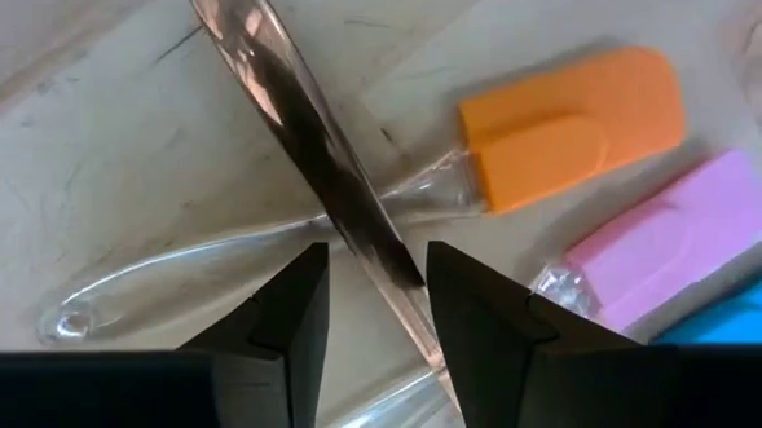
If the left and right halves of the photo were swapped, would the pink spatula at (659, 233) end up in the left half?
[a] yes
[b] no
a
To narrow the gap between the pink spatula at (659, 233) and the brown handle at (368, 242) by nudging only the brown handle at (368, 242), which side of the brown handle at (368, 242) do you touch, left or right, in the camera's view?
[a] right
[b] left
b
